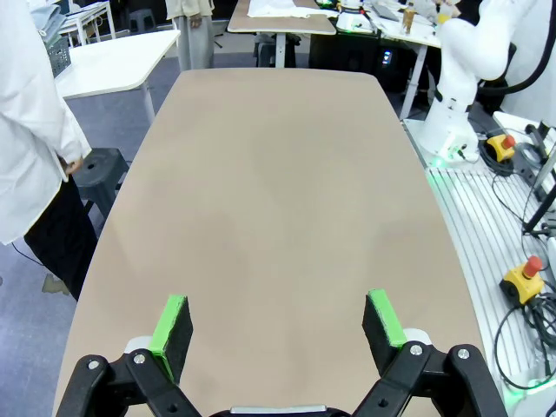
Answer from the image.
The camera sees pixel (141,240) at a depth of 18.7 inches.
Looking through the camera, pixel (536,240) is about 26.2 inches away.
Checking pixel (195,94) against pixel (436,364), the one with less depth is pixel (436,364).
